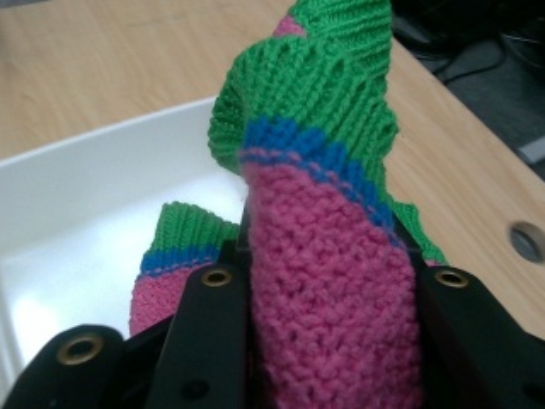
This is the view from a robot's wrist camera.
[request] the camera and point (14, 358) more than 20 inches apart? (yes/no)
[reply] No.
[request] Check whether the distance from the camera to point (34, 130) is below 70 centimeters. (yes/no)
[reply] Yes.
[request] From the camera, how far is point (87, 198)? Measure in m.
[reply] 0.32 meters.
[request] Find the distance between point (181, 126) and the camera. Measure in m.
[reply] 0.31 meters.
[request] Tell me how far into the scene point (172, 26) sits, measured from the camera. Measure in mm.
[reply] 488 millimeters.
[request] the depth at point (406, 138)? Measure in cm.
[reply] 45 centimeters.
